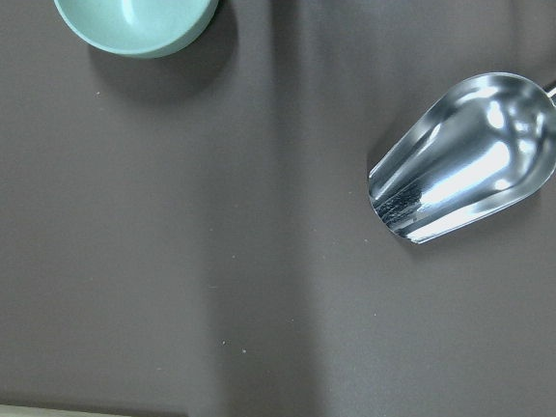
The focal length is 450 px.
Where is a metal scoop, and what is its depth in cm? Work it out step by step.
Pixel: (463, 158)
Endpoints: (472, 77), (530, 194)
Span in the image = sqrt((530 - 472)^2 + (194 - 77)^2) = 131 px
Physical span: about 9.7 cm
Distance = focal length * physical span / span in the image = 450 * 9.7 / 131 = 33.3 cm
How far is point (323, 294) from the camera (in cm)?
38.2
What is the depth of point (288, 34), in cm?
37.8
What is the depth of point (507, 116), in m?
0.339
